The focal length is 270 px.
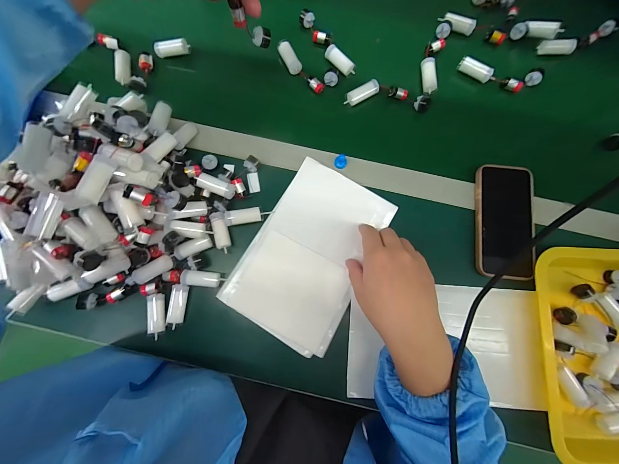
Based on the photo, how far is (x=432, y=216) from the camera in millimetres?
474

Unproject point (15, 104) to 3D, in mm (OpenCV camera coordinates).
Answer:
(-234, -101, 212)

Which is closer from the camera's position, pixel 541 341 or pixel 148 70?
pixel 541 341

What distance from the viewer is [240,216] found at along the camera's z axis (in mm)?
362

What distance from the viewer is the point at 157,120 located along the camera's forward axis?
356 millimetres

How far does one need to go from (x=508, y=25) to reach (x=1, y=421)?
0.737 meters

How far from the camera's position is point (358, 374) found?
347 millimetres

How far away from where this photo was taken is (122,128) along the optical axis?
0.304 meters

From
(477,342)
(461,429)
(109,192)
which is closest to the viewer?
(461,429)

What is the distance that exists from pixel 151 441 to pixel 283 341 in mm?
193

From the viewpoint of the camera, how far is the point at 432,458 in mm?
262

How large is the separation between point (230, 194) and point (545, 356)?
17.55 inches

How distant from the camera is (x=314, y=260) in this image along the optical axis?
38.2 cm

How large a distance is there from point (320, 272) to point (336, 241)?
0.050 m

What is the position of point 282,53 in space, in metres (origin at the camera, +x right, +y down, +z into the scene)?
(-0.043, -0.287, 0.428)

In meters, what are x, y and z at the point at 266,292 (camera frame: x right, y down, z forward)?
(-0.061, 0.084, 0.373)

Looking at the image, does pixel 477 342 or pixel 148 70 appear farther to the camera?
pixel 148 70

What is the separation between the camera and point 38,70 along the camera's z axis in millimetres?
216

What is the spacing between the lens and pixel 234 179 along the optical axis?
14.89 inches

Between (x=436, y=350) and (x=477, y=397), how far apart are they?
5.7 centimetres

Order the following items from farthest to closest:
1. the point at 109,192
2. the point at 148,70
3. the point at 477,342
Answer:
the point at 148,70 → the point at 477,342 → the point at 109,192

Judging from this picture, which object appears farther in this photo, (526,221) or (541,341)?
(526,221)

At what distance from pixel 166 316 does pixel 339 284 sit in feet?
0.768
